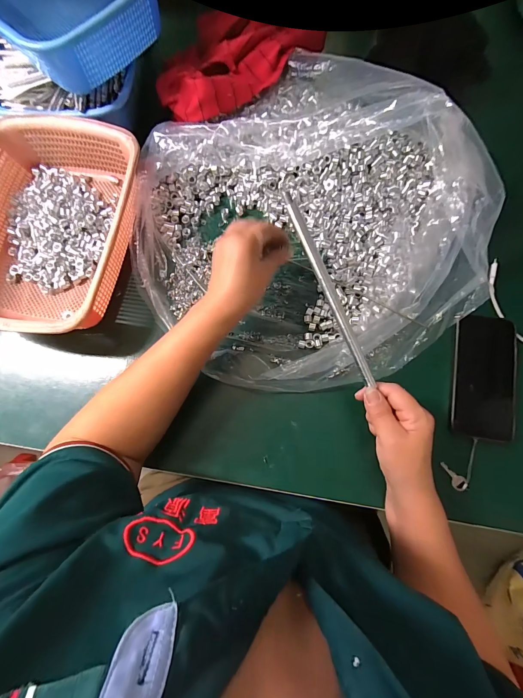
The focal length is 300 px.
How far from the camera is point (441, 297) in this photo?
41.2 cm

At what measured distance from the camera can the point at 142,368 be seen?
32.2 cm

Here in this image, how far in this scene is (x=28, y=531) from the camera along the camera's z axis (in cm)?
19.6

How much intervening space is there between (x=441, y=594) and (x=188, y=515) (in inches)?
10.93

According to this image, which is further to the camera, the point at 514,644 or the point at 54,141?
the point at 514,644

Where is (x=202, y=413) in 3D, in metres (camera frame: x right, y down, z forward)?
(-0.075, 0.083, 0.390)

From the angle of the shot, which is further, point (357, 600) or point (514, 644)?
point (514, 644)

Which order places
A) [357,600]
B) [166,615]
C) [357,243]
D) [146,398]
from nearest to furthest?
[166,615] < [357,600] < [146,398] < [357,243]

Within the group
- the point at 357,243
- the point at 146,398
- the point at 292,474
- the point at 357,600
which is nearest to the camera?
the point at 357,600

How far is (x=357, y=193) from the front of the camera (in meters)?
0.426

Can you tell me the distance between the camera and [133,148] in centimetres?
39.5

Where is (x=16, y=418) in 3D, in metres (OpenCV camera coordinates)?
(-0.316, 0.090, 0.393)

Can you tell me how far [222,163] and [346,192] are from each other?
185 mm

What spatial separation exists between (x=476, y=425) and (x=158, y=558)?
1.274 feet

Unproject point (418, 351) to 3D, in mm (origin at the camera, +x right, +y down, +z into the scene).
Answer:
(197, 4, 382)

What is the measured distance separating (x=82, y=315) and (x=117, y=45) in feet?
1.141

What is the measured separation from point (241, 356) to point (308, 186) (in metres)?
0.268

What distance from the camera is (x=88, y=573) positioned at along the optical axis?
0.582 ft

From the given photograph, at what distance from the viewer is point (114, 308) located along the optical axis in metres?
0.428

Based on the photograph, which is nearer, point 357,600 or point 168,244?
point 357,600

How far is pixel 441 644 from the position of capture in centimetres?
19.7

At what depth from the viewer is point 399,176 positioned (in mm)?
419

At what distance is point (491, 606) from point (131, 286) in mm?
1340
